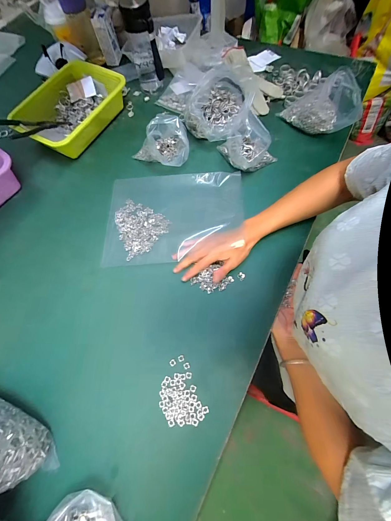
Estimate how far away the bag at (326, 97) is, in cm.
52.8
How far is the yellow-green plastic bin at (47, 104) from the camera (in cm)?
60.5
